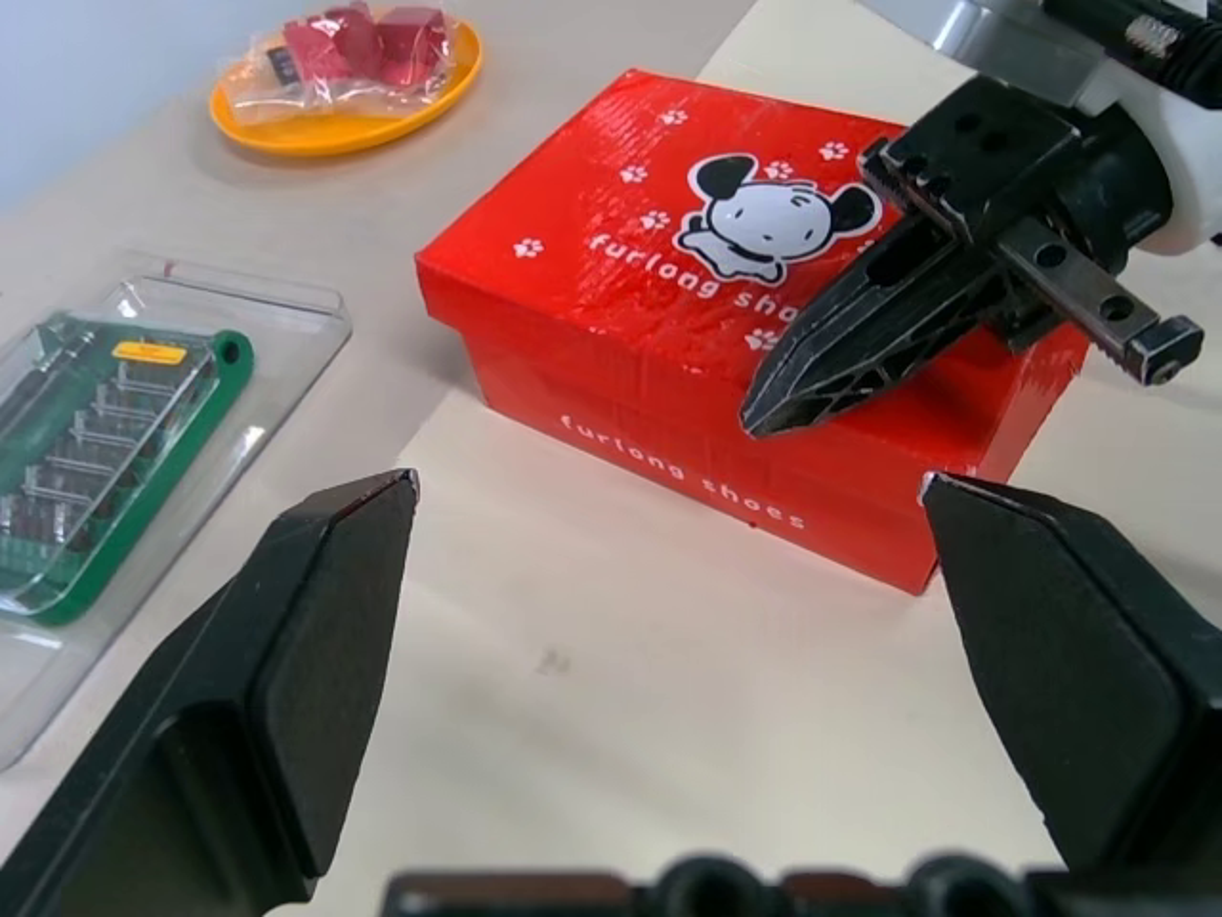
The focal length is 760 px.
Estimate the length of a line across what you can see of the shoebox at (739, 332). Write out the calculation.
Physical size: about 16.4 cm
Edges: (670, 487), (837, 114)
Size in pixels = sqrt((837 - 670)^2 + (487 - 114)^2) = 409 px
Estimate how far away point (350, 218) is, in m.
0.430
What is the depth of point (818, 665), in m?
0.244
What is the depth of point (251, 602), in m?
0.067
